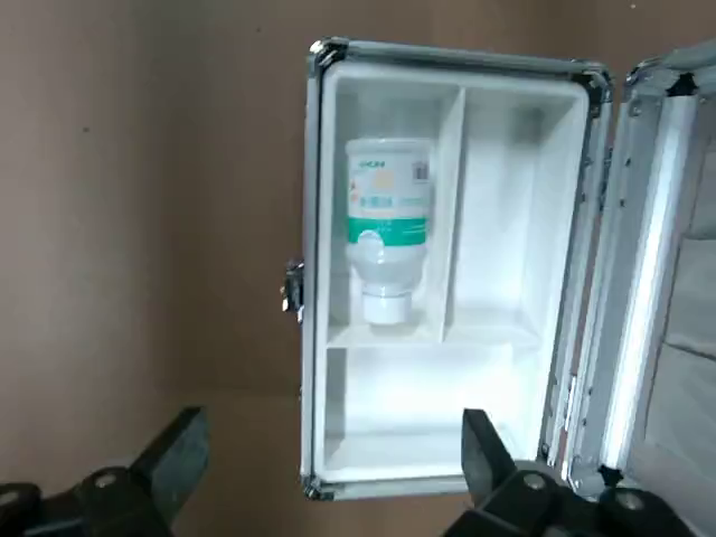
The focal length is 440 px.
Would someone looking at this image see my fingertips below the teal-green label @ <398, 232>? Yes.
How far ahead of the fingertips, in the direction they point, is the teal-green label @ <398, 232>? 3 inches.
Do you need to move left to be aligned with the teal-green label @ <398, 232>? No.
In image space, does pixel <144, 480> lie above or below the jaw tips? Below.
